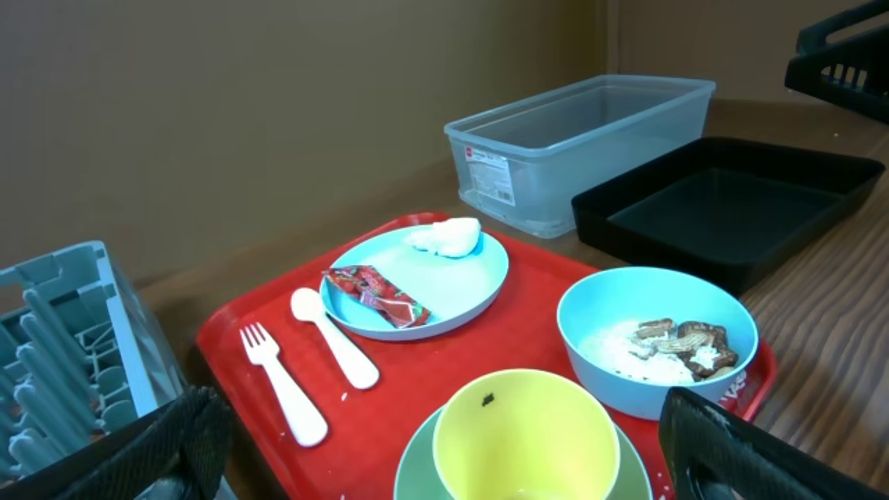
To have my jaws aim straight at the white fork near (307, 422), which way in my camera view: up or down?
down
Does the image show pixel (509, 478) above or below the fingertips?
below
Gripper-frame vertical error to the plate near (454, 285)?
down by 15.0 cm
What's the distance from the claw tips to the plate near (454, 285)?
about 34.4 cm
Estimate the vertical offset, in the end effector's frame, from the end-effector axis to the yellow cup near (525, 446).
down by 11.7 cm
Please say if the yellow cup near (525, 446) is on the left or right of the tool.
right
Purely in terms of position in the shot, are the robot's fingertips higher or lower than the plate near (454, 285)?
lower
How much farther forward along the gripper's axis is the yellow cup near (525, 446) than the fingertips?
about 9.1 cm
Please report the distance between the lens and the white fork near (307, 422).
about 31.5 cm
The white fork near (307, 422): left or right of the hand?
left
